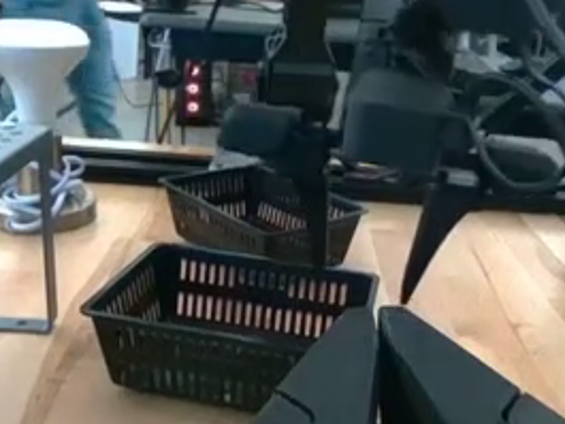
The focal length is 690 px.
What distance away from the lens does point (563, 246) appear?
0.681 meters

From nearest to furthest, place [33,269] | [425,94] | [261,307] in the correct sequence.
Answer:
[425,94] → [261,307] → [33,269]

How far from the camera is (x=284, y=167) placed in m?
0.385

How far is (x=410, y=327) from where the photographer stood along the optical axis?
0.095 m

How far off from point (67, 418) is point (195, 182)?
0.313m

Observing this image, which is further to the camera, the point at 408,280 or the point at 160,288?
the point at 160,288

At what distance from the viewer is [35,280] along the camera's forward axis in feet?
1.769

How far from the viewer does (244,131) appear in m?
0.376

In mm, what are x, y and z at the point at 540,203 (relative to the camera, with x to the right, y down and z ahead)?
(294, -10, 771)

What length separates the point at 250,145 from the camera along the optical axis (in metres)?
0.376

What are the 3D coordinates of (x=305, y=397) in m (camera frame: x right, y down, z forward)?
(0.003, 0.020, 0.074)

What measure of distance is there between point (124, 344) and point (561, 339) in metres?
0.312

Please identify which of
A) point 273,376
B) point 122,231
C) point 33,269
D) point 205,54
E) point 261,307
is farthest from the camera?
point 205,54

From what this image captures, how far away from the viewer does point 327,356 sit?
0.085 m

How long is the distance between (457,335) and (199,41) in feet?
2.546

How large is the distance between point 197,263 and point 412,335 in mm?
389

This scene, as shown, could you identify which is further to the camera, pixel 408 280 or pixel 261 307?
pixel 261 307

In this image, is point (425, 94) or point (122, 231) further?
point (122, 231)

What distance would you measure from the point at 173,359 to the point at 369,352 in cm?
32.1

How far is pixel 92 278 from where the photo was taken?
21.66 inches

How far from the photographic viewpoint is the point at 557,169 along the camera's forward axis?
0.370 meters

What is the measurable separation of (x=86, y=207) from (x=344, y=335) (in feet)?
1.940

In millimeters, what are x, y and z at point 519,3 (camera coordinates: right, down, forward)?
(104, -92, 299)
